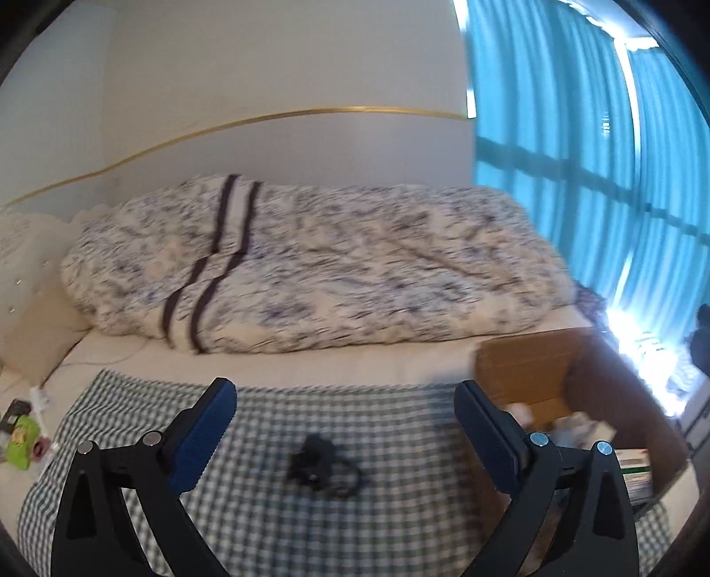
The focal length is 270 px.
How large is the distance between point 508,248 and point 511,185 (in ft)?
2.793

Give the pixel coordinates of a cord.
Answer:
[322, 462]

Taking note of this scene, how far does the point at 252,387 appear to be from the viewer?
45.4 cm

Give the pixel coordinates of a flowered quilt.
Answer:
[311, 275]

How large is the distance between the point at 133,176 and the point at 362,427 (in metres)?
1.642

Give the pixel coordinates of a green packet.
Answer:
[20, 440]

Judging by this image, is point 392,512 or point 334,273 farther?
point 334,273

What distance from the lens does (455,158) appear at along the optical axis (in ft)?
3.464

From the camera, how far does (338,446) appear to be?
34.6 centimetres

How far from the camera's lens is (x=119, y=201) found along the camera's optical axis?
1.115m

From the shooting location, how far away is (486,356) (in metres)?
0.271

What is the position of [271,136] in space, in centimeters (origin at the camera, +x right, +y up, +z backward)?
(-32.2, 74.5, -102.3)

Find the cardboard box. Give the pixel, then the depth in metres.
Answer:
(524, 369), 0.306 metres

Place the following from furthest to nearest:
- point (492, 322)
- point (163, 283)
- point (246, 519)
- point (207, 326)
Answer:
point (163, 283) > point (207, 326) > point (492, 322) > point (246, 519)

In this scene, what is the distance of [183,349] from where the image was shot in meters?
0.547

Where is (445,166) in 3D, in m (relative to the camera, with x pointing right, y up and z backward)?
(0.465, 0.632, -1.076)

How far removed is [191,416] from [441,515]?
309 millimetres

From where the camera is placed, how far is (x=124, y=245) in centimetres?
64.5

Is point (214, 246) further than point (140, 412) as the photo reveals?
Yes

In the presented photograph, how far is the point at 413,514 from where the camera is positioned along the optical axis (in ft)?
0.804

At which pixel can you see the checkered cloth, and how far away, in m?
[266, 511], 0.255 m

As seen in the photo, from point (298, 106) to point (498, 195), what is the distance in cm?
90.3
